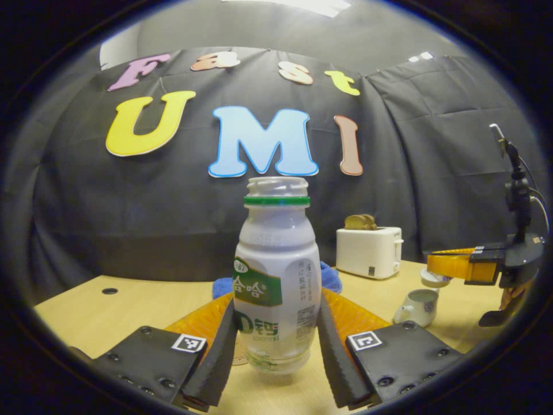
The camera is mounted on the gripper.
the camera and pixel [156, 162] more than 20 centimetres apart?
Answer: Yes
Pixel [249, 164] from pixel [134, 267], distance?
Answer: About 52.1 centimetres apart.
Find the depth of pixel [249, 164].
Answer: Pixel [249, 164] sits about 53.3 centimetres away.
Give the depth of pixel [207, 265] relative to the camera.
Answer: The depth is 47.7 centimetres.
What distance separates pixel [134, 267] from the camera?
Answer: Depth: 41.9 centimetres.
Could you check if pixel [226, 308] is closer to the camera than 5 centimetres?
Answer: No
